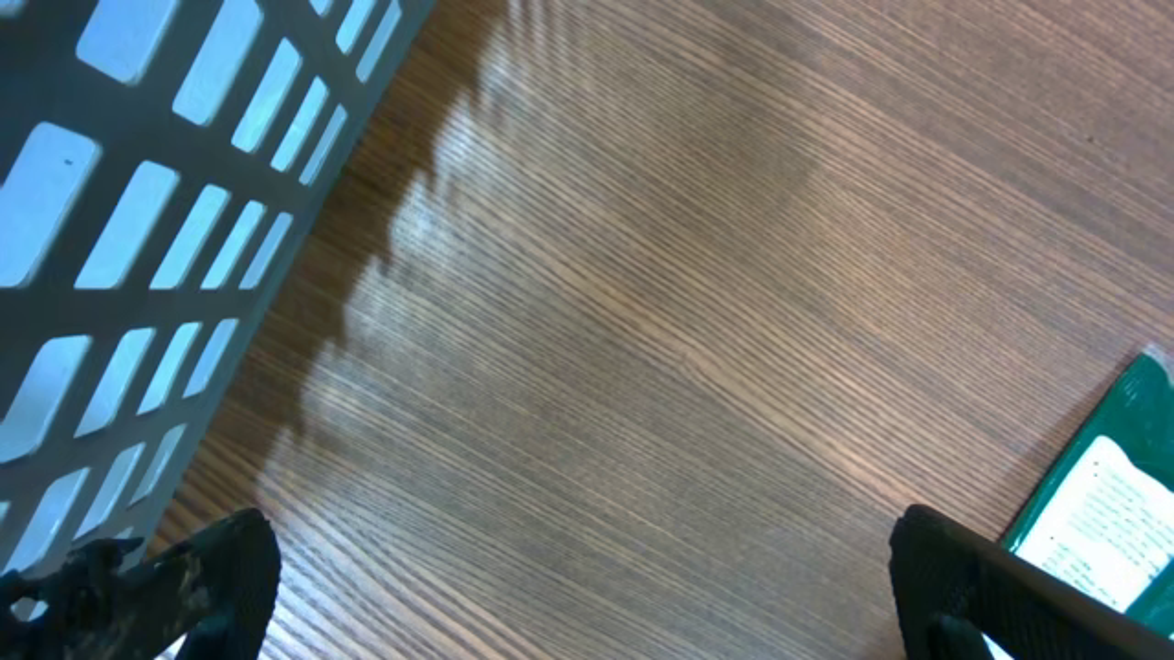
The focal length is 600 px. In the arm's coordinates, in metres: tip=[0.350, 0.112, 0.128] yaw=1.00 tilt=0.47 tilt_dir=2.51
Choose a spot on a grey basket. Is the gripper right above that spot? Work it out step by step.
Grey basket: at (189, 103)
Spot straight below the gripper: (573, 422)
Gap right in the image ≈ -0.086 m
Gap up in the image ≈ 0.085 m
Image right, in the arm's axes = (cos(yaw), sin(yaw)) = (cos(1.00), sin(1.00)) = (0.540, 0.841)
Image up, in the arm's axes = (-sin(yaw), cos(yaw)) = (-0.841, 0.540)
Move = gap right × image right + gap up × image up = -0.086 × (0.540, 0.841) + 0.085 × (-0.841, 0.540) = (-0.118, -0.026) m
Target = tip + move = (0.350, 0.112) + (-0.118, -0.026) = (0.232, 0.086) m
Distance to move = √((-0.118)² + (-0.026)²) = 0.121 m
Lined up (within 0.02 m)? 0.121 ≥ 0.02, so no
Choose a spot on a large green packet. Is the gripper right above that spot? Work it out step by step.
Large green packet: at (1090, 530)
Spot straight below the gripper: (573, 422)
Gap right in the image ≈ 0.215 m
Gap up in the image ≈ -0.044 m
Image right, in the arm's axes = (cos(yaw), sin(yaw)) = (cos(1.00), sin(1.00)) = (0.540, 0.841)
Image up, in the arm's axes = (-sin(yaw), cos(yaw)) = (-0.841, 0.540)
Move = gap right × image right + gap up × image up = 0.215 × (0.540, 0.841) + (-0.044) × (-0.841, 0.540) = (0.153, 0.157) m
Target = tip + move = (0.350, 0.112) + (0.153, 0.157) = (0.503, 0.269) m
Distance to move = √(0.153² + 0.157²) = 0.219 m
Lined up (within 0.02 m)? 0.219 ≥ 0.02, so no
